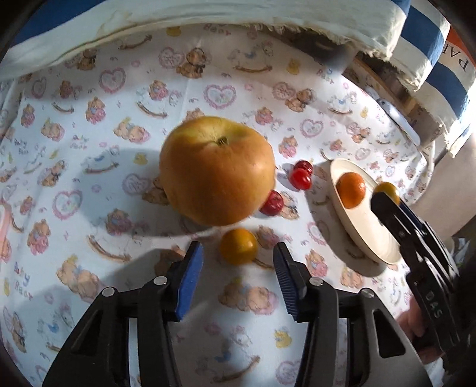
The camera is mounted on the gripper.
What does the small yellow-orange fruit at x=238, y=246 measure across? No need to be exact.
0.03 meters
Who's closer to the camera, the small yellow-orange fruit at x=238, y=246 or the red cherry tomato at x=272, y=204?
The small yellow-orange fruit
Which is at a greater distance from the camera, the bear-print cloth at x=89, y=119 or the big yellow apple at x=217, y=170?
The bear-print cloth
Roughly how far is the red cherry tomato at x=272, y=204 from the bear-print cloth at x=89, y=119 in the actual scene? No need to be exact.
0.24 meters
